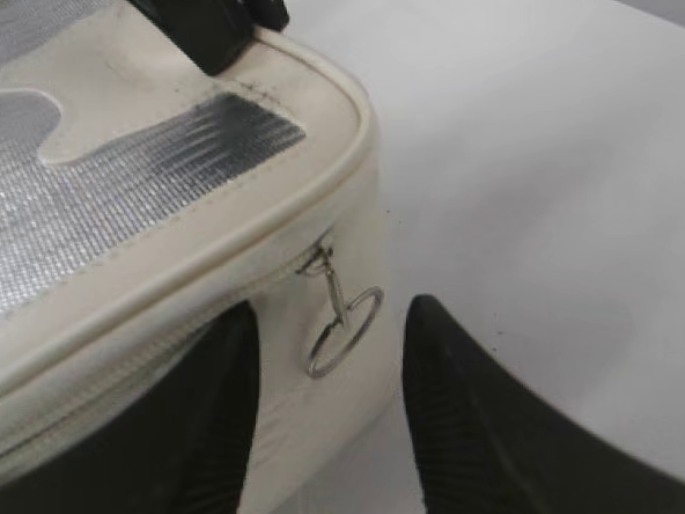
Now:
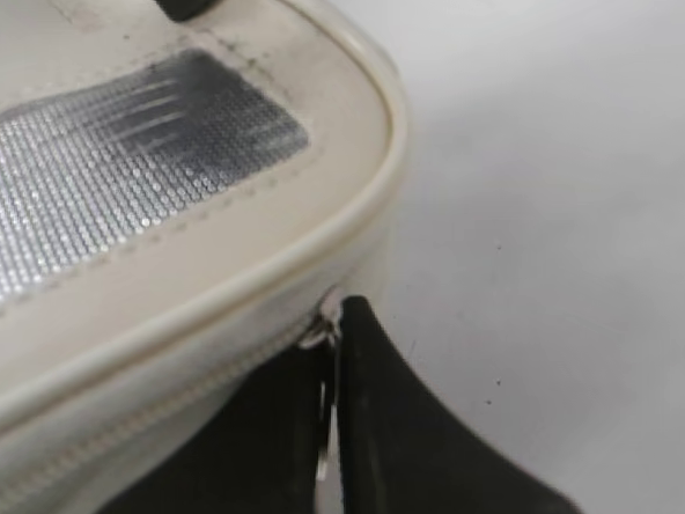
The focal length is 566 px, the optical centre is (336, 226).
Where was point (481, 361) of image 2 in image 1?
[483, 337]
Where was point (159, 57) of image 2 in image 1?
[200, 100]
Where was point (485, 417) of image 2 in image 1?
hidden
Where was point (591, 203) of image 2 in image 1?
[563, 195]
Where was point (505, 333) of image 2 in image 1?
[500, 312]
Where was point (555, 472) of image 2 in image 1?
hidden
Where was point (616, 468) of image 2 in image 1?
[608, 410]
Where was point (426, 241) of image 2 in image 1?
[425, 245]
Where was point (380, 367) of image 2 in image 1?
on the gripper
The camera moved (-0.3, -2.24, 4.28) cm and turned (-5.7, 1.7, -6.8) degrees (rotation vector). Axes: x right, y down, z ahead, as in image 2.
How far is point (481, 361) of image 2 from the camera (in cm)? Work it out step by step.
In image 1: (483, 337)
Lens distortion: small
Corrected for the turn = (483, 337) rotated by (5.7, -1.7, 6.8) degrees = (453, 294)
Shift in y = 294 - 361 = -67 px
Pixels from centre = 294 - 226 = 68 px
Depth = (focal length * move down - pixels from centre * move ahead) / shift = (566 * (-2.24) - 68 * 4.28) / (-67) = (-1267.84 - 291.04) / (-67) = -1558.88 / (-67) = 23.3 cm
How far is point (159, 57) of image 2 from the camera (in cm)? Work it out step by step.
In image 1: (200, 100)
Lens distortion: small
Corrected for the turn = (200, 100) rotated by (5.7, -1.7, 6.8) degrees = (198, 21)
Shift in x = 198 - 159 = 39 px
Pixels from centre = 198 - 336 = -138 px
Depth = (focal length * move right - pixels from centre * move ahead) / shift = (566 * (-0.3) - (-138) * 4.28) / 39 = (-169.8 - (-590.64)) / 39 = 420.84 / 39 = 10.8 cm
